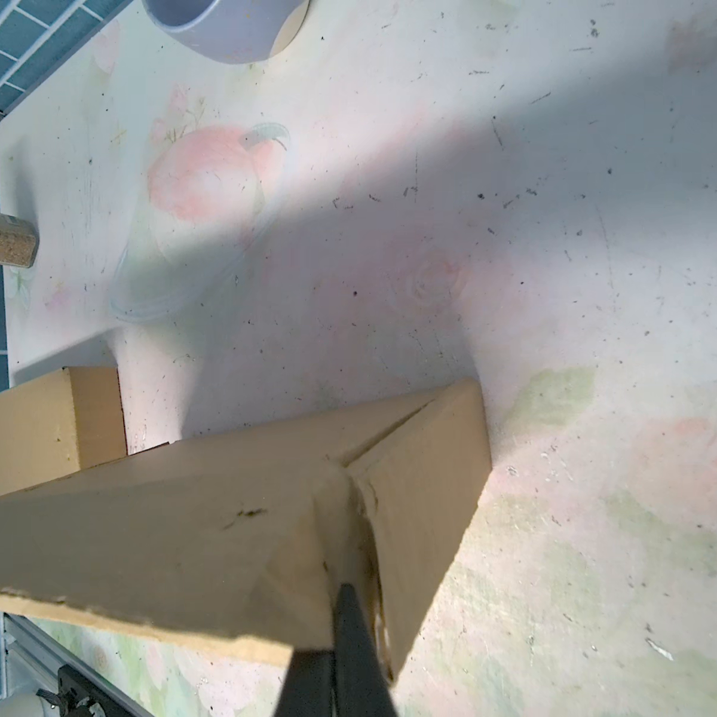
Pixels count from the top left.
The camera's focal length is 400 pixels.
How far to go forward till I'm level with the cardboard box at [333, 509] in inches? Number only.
0.4
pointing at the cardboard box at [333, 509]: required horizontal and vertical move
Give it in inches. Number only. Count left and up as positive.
[-0.1, 0.7]
